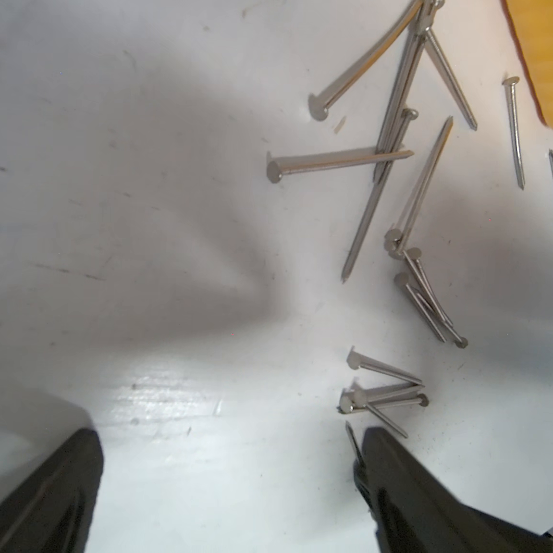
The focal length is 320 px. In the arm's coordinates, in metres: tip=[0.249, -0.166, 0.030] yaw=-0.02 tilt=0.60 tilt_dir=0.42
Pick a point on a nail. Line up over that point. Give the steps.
Nail: at (511, 81)
Where the gripper would land: (199, 399)
Gap right in the picture ≈ 0.192 m
Gap up in the picture ≈ 0.119 m
Picture right, in the arm's axes = (cos(yaw), sin(yaw)) = (cos(-0.02), sin(-0.02)) = (1.000, -0.020)
Picture up, in the arm's axes = (-sin(yaw), cos(yaw)) = (0.020, 1.000)
Move = gap right * picture right + gap up * picture up = 0.192 * (1.000, -0.020) + 0.119 * (0.020, 1.000) = (0.194, 0.115) m
Goal = tip + move = (0.249, -0.166) + (0.194, 0.115) = (0.443, -0.051) m
Distance to move = sqrt(0.194^2 + 0.115^2) = 0.226 m
Lined up before moving (within 0.02 m)? 0.226 >= 0.02, so no
